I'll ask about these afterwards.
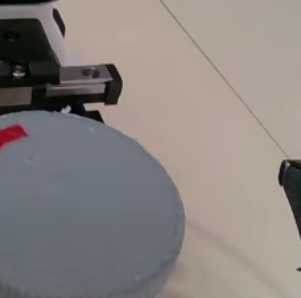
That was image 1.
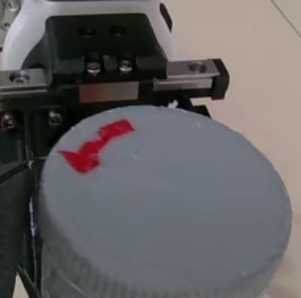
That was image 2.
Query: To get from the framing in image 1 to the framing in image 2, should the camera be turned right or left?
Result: left
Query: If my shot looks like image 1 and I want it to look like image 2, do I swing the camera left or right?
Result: left
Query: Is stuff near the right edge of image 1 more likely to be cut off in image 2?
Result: yes
